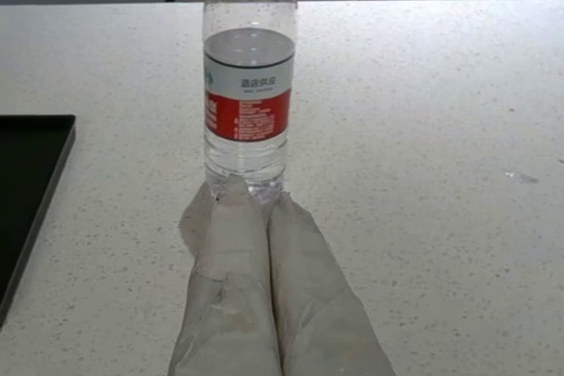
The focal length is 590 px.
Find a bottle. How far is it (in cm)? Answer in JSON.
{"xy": [250, 6], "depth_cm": 36.9}
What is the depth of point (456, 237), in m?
0.44
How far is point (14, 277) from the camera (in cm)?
40.0
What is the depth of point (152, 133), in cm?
54.5
